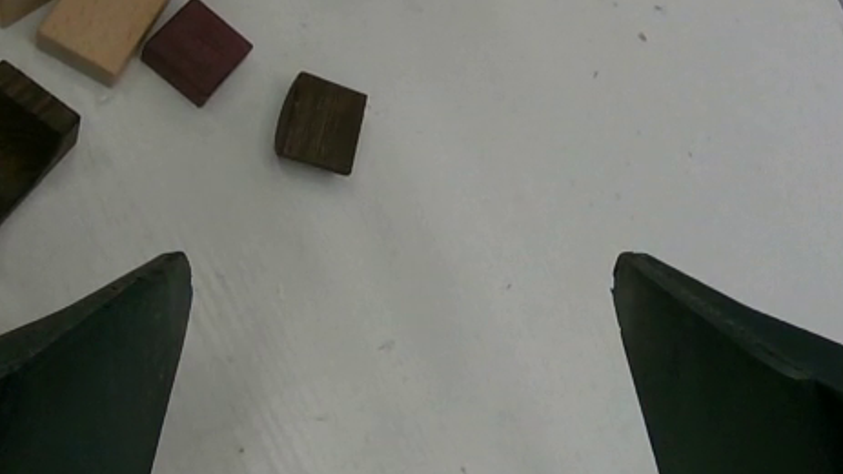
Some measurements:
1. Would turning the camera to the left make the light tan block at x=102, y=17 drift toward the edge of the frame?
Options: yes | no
no
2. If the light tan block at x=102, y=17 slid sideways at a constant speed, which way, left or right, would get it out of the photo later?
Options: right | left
right
